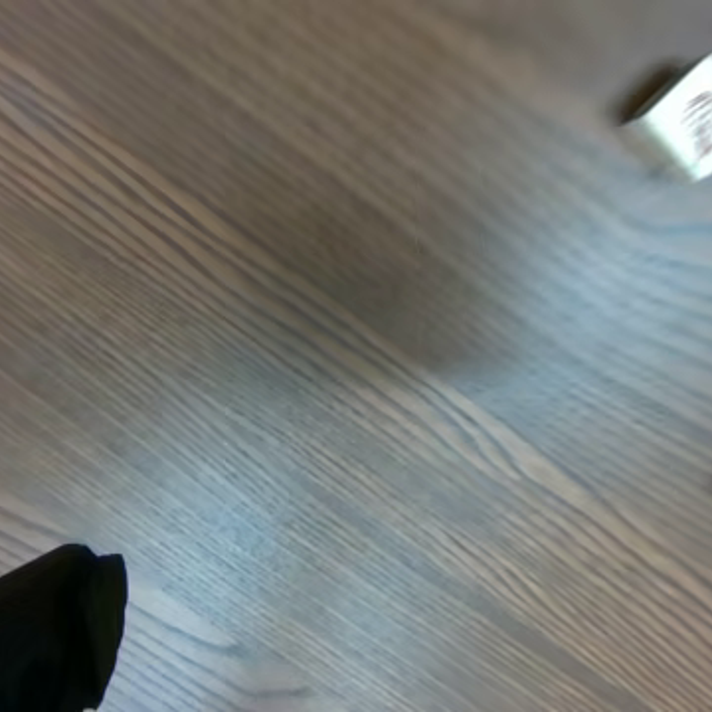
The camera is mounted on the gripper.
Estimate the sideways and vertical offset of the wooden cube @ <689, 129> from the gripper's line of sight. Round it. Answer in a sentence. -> You'd go 9 centimeters to the right and 5 centimeters up.
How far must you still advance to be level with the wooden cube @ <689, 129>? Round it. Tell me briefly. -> About 16 centimeters along the axis.
